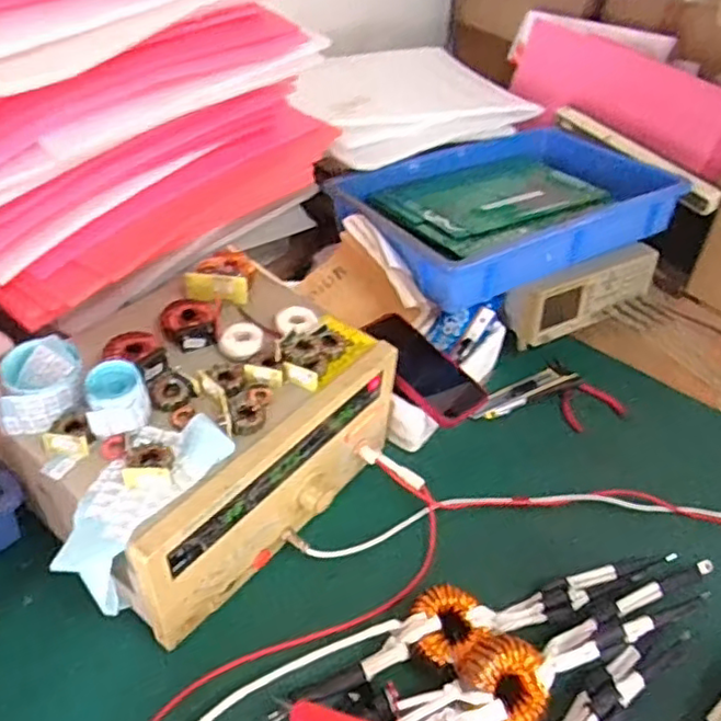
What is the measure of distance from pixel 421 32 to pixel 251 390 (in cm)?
121.3

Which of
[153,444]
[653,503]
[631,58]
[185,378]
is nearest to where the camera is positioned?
[153,444]

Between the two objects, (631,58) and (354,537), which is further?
(631,58)

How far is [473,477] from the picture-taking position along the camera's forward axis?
0.843m

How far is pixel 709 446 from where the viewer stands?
2.896 feet

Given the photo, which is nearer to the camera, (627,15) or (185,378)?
(185,378)

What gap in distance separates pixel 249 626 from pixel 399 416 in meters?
0.276

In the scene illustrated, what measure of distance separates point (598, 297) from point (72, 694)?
769 mm

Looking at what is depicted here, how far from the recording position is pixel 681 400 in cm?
92.4

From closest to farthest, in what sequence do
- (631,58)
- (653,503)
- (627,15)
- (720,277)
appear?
(653,503) → (631,58) → (627,15) → (720,277)

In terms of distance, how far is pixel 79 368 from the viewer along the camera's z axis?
1.953ft

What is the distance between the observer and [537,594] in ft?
2.211

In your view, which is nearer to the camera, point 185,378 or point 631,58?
point 185,378

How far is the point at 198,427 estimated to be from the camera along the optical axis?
0.588 meters

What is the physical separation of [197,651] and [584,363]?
0.620 m

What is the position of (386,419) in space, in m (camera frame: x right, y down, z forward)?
(0.030, 0.067, 0.778)

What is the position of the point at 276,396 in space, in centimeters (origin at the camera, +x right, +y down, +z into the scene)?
(-7.8, 3.3, 63.5)

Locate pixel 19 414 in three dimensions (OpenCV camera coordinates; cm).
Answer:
(-28.5, 4.5, 57.3)

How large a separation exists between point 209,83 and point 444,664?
58.6cm

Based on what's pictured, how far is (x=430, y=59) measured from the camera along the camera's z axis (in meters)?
1.190

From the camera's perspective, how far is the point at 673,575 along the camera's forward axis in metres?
0.704

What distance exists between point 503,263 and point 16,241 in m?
0.513

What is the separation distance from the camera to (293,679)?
0.588 metres
